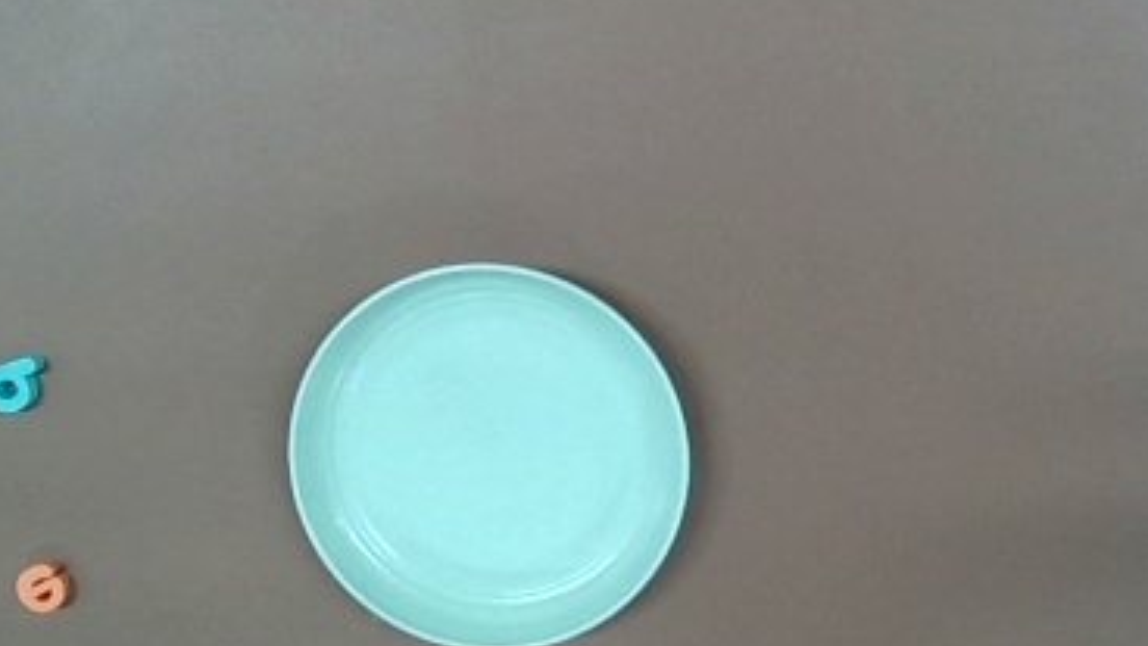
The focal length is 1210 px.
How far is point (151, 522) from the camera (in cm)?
63.4
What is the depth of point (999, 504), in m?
0.613
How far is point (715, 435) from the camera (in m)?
0.613
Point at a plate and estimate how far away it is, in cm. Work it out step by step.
Pixel: (491, 432)
Edge pixels: (291, 457), (687, 457)
Apparent span = 687 - 291 = 396 px
Actual span ~ 19.7 cm
Distance from the camera = focal length * actual span / apparent span = 1210 * 19.7 / 396 = 60.2 cm
